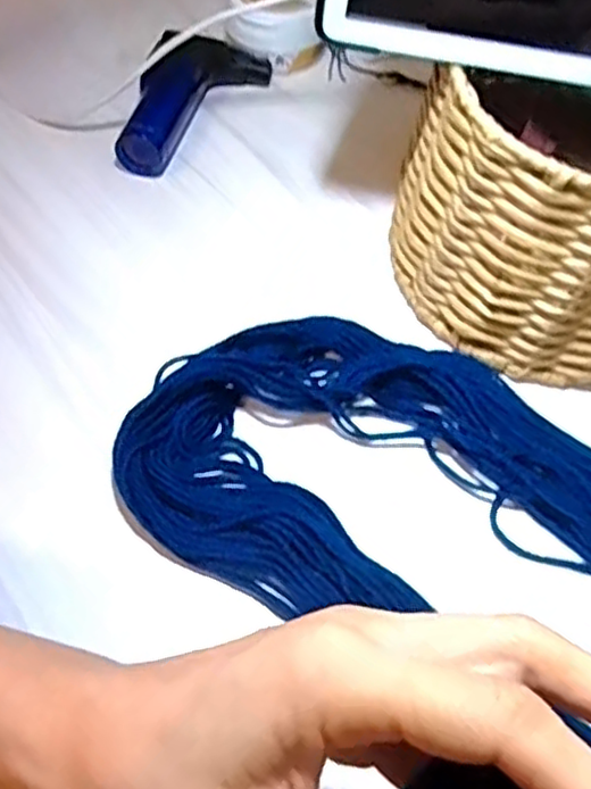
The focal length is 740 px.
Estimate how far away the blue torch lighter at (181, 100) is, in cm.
43.4
